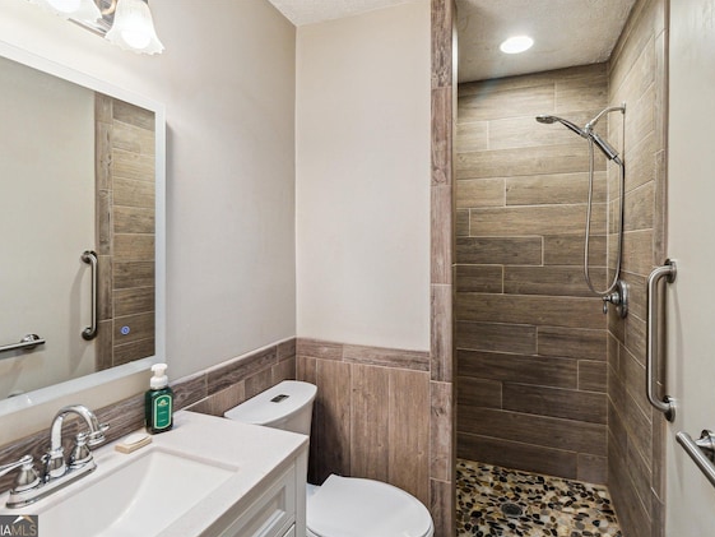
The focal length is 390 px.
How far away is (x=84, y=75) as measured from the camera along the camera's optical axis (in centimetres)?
105

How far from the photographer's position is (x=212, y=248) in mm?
1480

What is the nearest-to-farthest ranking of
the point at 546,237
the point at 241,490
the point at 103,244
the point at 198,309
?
the point at 241,490, the point at 103,244, the point at 198,309, the point at 546,237

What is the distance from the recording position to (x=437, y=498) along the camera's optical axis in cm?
166

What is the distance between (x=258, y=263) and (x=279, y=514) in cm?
99

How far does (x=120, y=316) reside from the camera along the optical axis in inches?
45.5

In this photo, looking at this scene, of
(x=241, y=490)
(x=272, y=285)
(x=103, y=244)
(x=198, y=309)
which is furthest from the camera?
(x=272, y=285)

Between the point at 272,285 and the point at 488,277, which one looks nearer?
the point at 272,285

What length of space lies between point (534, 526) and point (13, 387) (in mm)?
2277

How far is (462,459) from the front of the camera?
8.54 ft

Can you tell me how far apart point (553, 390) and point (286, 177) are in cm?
201

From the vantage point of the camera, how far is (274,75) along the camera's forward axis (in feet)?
5.93

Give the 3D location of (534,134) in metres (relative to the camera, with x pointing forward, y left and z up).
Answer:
(2.34, -1.08, 0.82)

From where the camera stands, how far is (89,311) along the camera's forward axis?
1.08 meters

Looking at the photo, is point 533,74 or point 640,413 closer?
point 640,413

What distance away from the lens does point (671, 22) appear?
4.10ft

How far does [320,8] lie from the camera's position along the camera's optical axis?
1.79 metres

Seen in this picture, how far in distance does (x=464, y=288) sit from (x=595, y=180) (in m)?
0.99

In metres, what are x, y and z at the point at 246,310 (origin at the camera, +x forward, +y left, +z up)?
(1.65, 0.47, -0.18)

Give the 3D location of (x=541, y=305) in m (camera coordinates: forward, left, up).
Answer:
(2.37, -1.14, -0.23)

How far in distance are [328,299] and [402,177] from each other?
2.23ft

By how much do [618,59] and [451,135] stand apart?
3.78 feet

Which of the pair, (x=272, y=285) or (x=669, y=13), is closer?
(x=669, y=13)
